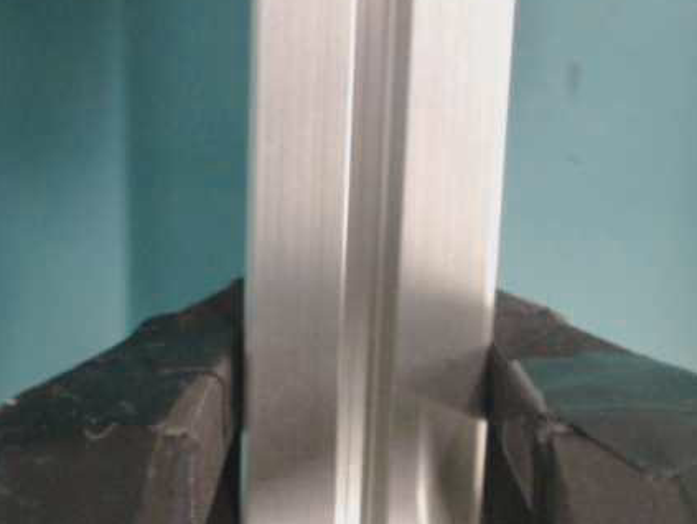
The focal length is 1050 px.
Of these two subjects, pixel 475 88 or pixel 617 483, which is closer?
pixel 617 483

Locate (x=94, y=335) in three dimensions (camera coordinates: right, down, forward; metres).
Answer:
(-0.051, 0.015, 0.214)

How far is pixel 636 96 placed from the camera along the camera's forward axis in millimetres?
208

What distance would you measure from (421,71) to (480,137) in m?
0.010

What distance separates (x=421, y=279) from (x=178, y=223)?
3.88 inches

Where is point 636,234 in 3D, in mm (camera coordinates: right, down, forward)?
(59, -6, 215)

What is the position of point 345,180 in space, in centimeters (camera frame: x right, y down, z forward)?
(0.0, -0.9, 11.9)

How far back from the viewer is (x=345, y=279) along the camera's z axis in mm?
122

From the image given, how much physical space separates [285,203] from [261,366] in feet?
0.062

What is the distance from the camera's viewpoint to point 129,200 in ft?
0.684

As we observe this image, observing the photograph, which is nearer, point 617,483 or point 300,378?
point 617,483

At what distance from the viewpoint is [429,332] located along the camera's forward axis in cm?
12.1

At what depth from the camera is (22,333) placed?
21.4 centimetres

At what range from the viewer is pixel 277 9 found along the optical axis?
0.115 metres

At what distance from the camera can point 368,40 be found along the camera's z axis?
119 mm

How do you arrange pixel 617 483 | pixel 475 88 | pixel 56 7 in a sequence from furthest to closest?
pixel 56 7, pixel 475 88, pixel 617 483

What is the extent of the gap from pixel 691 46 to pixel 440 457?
119 millimetres

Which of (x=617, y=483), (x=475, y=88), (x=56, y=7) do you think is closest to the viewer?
(x=617, y=483)

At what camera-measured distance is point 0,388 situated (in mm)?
216

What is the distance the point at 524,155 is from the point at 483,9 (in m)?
0.097

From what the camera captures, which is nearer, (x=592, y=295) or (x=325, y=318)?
(x=325, y=318)

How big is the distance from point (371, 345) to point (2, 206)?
112 millimetres

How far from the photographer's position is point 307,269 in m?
0.120
